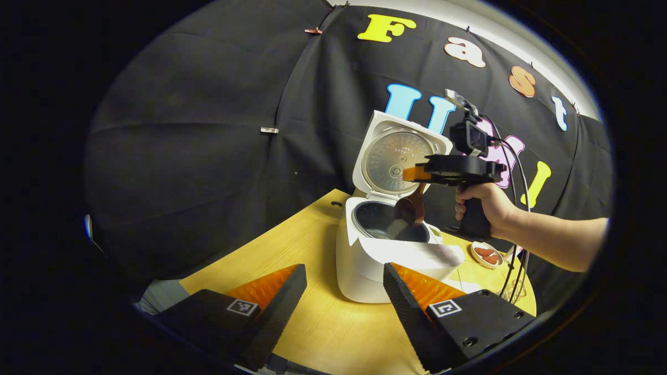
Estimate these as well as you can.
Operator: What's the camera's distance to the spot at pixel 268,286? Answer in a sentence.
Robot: The z-distance from the camera to the spot at pixel 268,286 is 100 millimeters.
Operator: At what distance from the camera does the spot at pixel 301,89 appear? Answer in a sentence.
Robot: The camera depth at the spot at pixel 301,89 is 785 millimeters.
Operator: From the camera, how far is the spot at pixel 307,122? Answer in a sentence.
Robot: The camera's distance to the spot at pixel 307,122 comes out to 841 millimeters.
